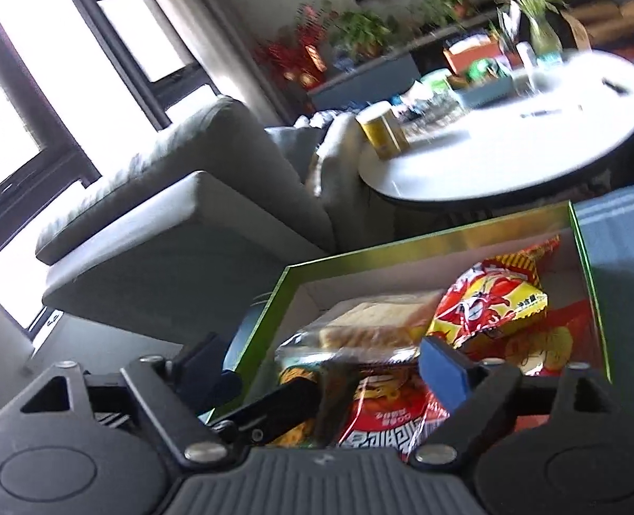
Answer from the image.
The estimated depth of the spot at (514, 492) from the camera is 4.2 cm.
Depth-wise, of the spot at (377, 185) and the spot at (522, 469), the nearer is the spot at (522, 469).
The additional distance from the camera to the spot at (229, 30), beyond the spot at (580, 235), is 167.0 cm.
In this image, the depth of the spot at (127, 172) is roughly 54.8 cm.
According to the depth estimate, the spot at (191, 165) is 51.6 cm from the camera.
